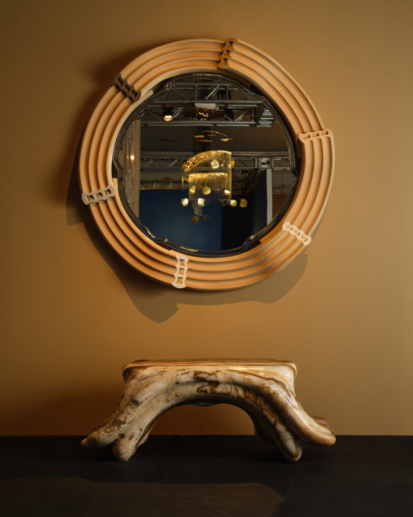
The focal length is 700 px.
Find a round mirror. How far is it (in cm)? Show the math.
Pixel: (207, 166)
Opposite edges: (120, 73), (291, 259)
Apparent size = √((291 − 120)² + (259 − 73)²) = 253 px
Real size ≈ 109.9 cm
Distance = focal length × real size ÷ apparent size = 700 × 109.9 ÷ 253 = 304.1 cm
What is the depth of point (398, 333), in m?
3.058
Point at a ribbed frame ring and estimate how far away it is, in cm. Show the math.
Pixel: (300, 131)
Opposite edges: (192, 40), (223, 288)
Apparent size = √((223 − 192)² + (288 − 40)²) = 250 px
Real size ≈ 107.9 cm
Distance = focal length × real size ÷ apparent size = 700 × 107.9 ÷ 250 = 302.1 cm
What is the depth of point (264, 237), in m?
3.037
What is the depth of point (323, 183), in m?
3.031
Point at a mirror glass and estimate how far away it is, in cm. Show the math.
Pixel: (206, 165)
Opposite edges: (128, 118), (283, 213)
Apparent size = √((283 − 128)² + (213 − 118)²) = 182 px
Real size ≈ 79.1 cm
Distance = focal length × real size ÷ apparent size = 700 × 79.1 ÷ 182 = 304.2 cm
